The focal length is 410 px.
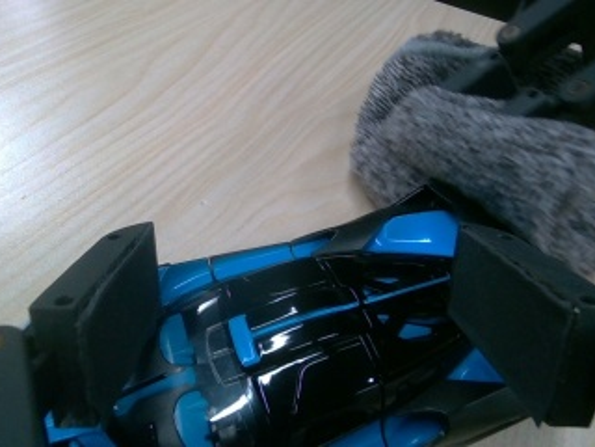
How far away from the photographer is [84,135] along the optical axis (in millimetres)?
173

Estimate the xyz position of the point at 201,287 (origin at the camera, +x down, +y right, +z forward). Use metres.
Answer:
(0.016, -0.024, 0.097)

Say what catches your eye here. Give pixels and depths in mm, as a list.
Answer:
- cloth (486, 159): 126 mm

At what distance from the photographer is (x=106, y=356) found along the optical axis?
2.57 inches

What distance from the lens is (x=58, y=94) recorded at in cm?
18.9

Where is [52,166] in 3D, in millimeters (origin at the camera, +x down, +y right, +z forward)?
(-23, -101, 158)

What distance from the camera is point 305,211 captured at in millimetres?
164

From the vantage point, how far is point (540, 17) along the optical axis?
14.9 centimetres

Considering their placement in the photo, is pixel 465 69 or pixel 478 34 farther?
pixel 478 34

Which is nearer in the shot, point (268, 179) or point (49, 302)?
point (49, 302)

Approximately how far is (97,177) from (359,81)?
0.517 ft

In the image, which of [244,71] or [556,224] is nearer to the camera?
[556,224]

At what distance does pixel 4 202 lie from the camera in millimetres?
142

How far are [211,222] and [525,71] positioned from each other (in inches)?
5.10

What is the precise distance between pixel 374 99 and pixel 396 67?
0.016m

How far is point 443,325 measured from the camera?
0.095 m

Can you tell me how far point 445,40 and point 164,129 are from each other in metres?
0.128

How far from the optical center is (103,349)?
6.4cm
